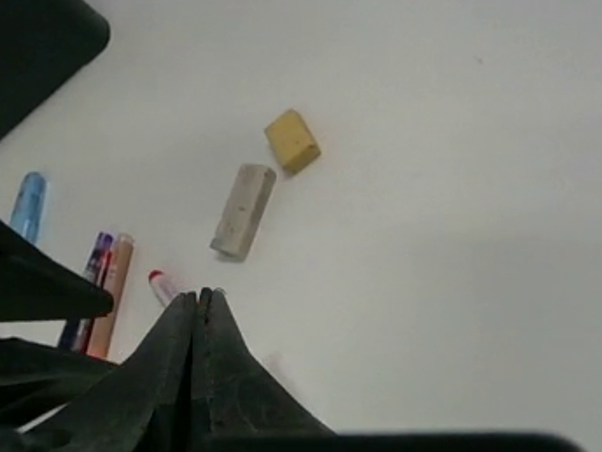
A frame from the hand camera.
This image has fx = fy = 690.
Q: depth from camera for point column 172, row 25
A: Point column 172, row 25 has a depth from the camera of 0.518 m.
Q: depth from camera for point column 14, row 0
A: Point column 14, row 0 has a depth from the camera of 0.492 m.
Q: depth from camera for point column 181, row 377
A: Point column 181, row 377 has a depth from the camera of 0.095 m.
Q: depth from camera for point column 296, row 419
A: Point column 296, row 419 has a depth from the camera of 0.082 m.
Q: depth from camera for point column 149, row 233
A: Point column 149, row 233 has a depth from the camera of 0.441 m.
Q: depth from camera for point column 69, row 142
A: Point column 69, row 142 has a depth from the camera of 0.532 m.
